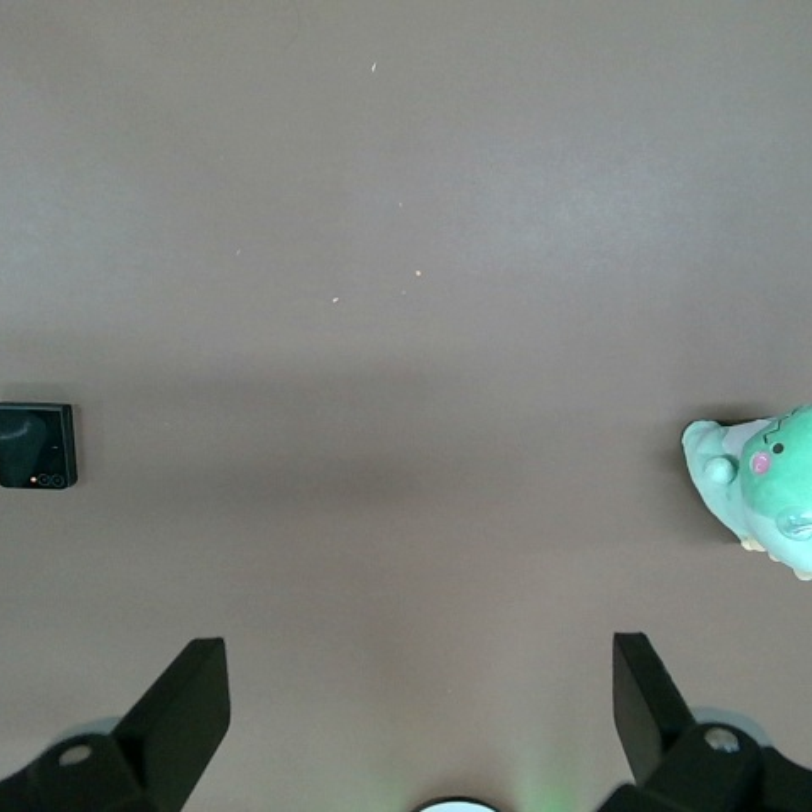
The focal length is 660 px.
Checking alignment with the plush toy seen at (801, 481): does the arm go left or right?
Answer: Should be right.
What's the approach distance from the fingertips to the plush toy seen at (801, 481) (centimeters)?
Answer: Looks like 29.3 centimeters.
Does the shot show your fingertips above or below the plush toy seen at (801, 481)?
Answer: The fingertips appear below the plush toy seen at (801, 481) in the shot.
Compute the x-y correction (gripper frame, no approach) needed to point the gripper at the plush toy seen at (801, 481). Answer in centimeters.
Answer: Go 25.2 centimeters right and 2.6 centimeters down.
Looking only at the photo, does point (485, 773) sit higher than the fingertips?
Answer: No.
